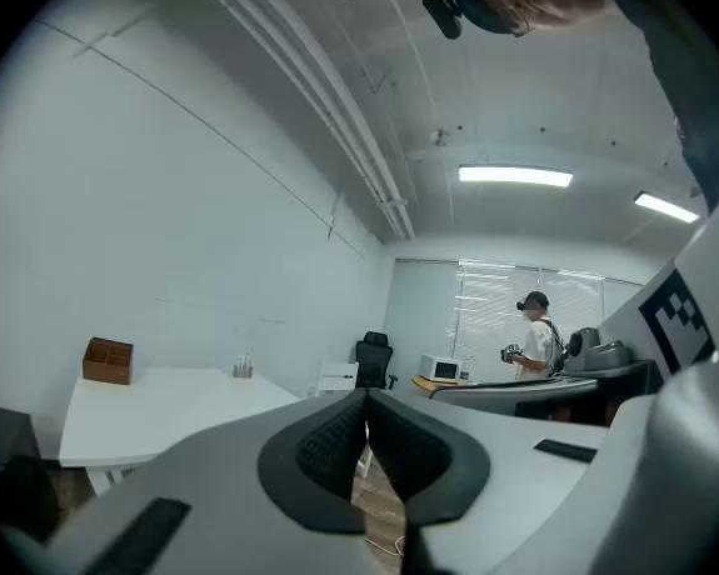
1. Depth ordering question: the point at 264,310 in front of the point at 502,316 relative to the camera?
yes
